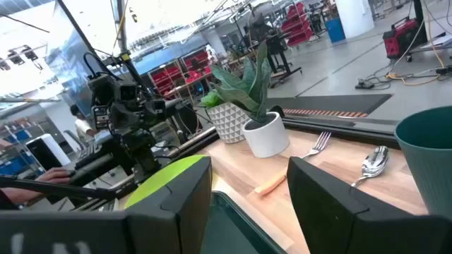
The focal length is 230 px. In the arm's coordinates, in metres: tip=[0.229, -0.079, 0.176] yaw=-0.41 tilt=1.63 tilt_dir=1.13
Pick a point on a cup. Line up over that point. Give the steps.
Cup: at (424, 129)
Where the gripper would land: below the picture
Offset right in the picture ≈ 0.170 m
Offset up in the picture ≈ 0.135 m
Picture right, in the arm's axes = (cos(yaw), sin(yaw)) = (cos(-0.41), sin(-0.41)) = (0.917, -0.399)
Picture up, in the arm's axes = (-sin(yaw), cos(yaw)) = (0.399, 0.917)
Move = offset right × picture right + offset up × picture up = 0.170 × (0.917, -0.399) + 0.135 × (0.399, 0.917) = (0.210, 0.056) m
New position = tip + move = (0.229, -0.079) + (0.210, 0.056) = (0.439, -0.023) m
Length of the move = √(0.210² + 0.056²) = 0.217 m
Lined up before moving (within 0.02 m)? 0.217 ≥ 0.02, so no
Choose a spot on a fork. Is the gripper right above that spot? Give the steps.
Fork: at (264, 189)
Where the gripper would land: below the picture
Offset right in the picture ≈ -0.025 m
Offset up in the picture ≈ 0.263 m
Picture right, in the arm's axes = (cos(yaw), sin(yaw)) = (cos(-0.41), sin(-0.41)) = (0.917, -0.399)
Picture up, in the arm's axes = (-sin(yaw), cos(yaw)) = (0.399, 0.917)
Move = offset right × picture right + offset up × picture up = -0.025 × (0.917, -0.399) + 0.263 × (0.399, 0.917) = (0.082, 0.251) m
New position = tip + move = (0.229, -0.079) + (0.082, 0.251) = (0.311, 0.172) m
Length of the move = √(0.082² + 0.251²) = 0.264 m
Lined up (within 0.02 m)? 0.264 ≥ 0.02, so no
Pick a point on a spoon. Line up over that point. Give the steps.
Spoon: at (376, 161)
Where the gripper would land: below the picture
Offset right in the picture ≈ 0.148 m
Offset up in the picture ≈ 0.214 m
Picture right, in the arm's axes = (cos(yaw), sin(yaw)) = (cos(-0.41), sin(-0.41)) = (0.917, -0.399)
Picture up, in the arm's axes = (-sin(yaw), cos(yaw)) = (0.399, 0.917)
Move = offset right × picture right + offset up × picture up = 0.148 × (0.917, -0.399) + 0.214 × (0.399, 0.917) = (0.221, 0.137) m
New position = tip + move = (0.229, -0.079) + (0.221, 0.137) = (0.450, 0.058) m
Length of the move = √(0.221² + 0.137²) = 0.260 m
Lined up before moving (within 0.02 m)? 0.260 ≥ 0.02, so no
